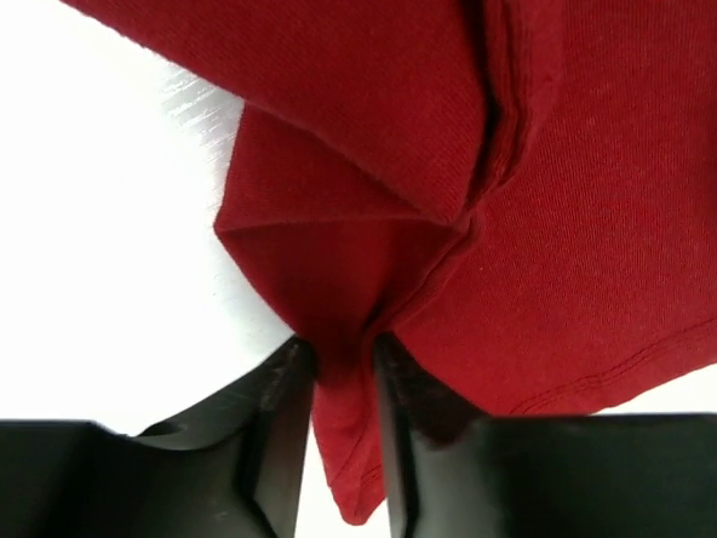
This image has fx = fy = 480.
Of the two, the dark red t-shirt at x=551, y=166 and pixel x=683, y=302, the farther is pixel x=683, y=302.
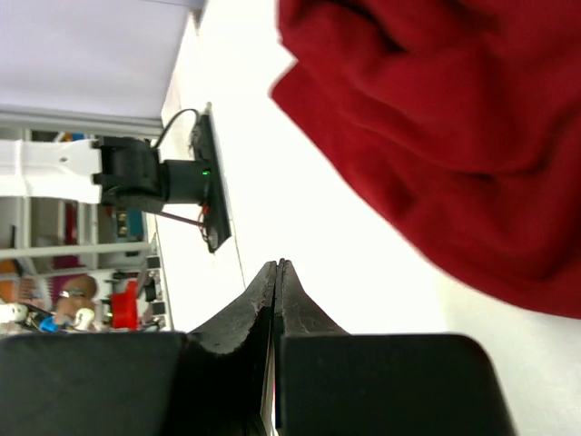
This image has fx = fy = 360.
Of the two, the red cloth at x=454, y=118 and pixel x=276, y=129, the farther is pixel x=276, y=129.
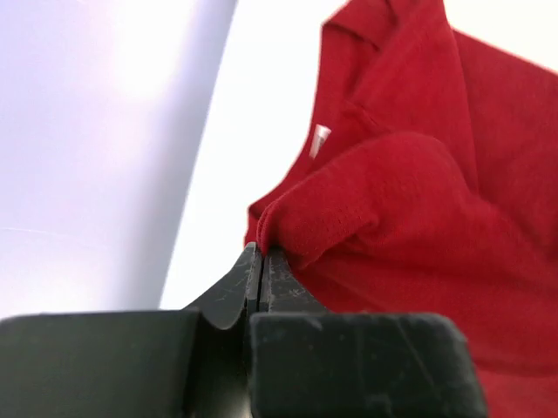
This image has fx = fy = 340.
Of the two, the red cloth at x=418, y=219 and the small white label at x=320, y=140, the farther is the small white label.
